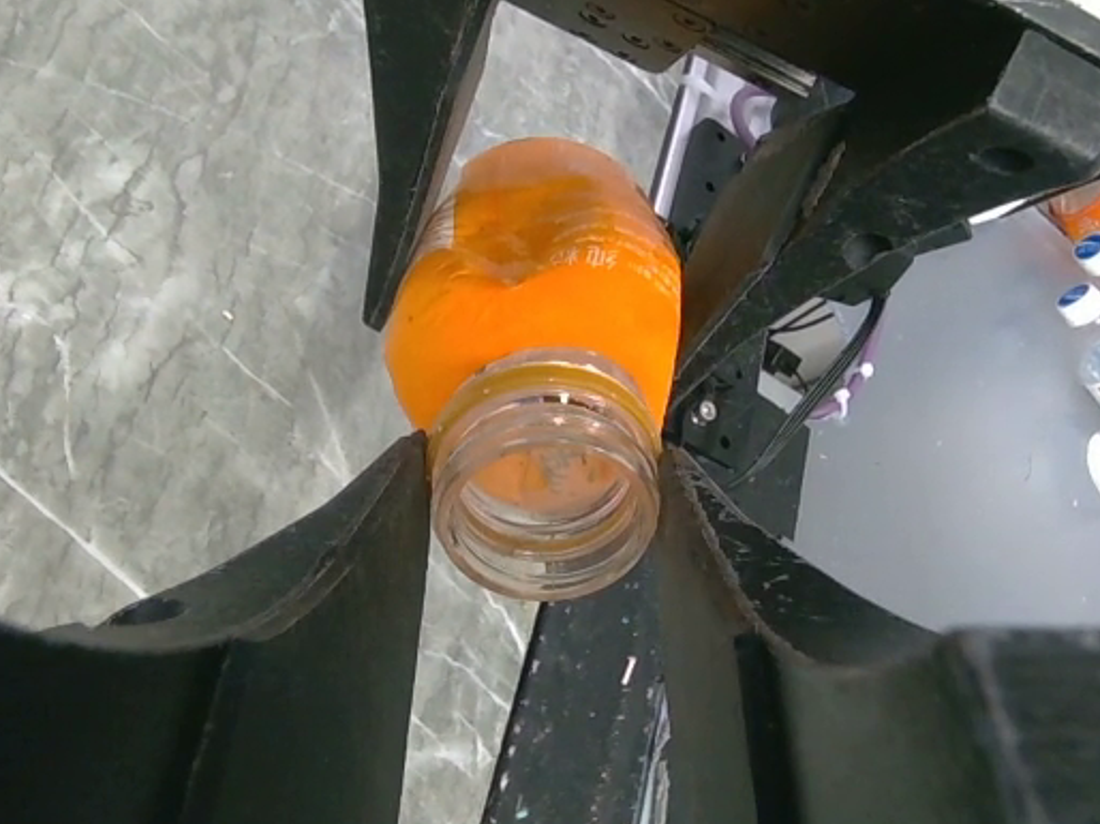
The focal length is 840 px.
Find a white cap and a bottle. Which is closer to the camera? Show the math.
White cap: at (1083, 304), depth ≈ 62.5 cm
Bottle: at (536, 315), depth ≈ 14.6 cm
Depths: 14.6 < 62.5
Closer to the camera: bottle
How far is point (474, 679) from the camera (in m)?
0.305
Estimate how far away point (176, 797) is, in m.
0.060
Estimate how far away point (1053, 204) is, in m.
0.714
